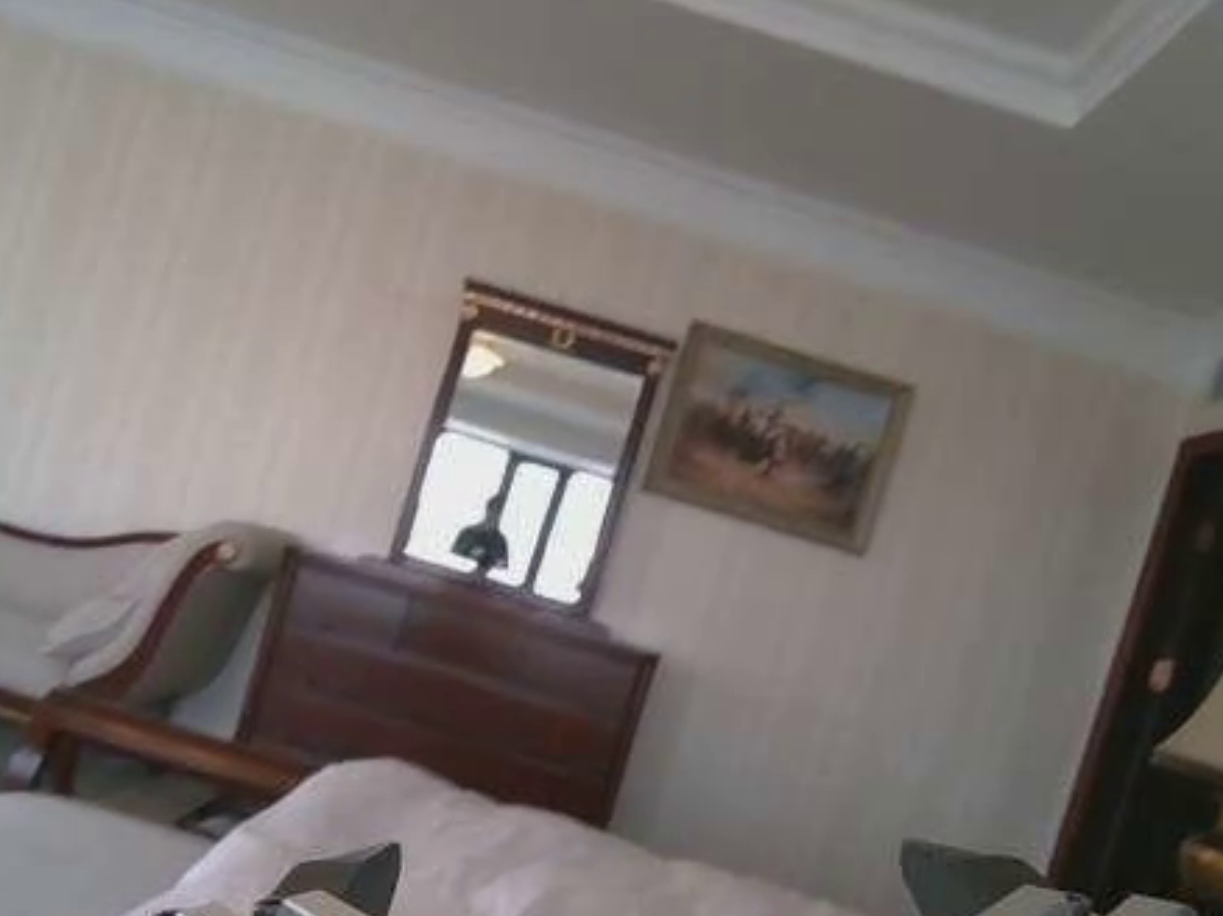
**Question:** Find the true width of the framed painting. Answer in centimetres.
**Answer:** ~79 centimeters

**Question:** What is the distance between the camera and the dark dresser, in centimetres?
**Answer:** ~327 centimeters

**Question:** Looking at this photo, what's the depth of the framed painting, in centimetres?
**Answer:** ~374 centimeters

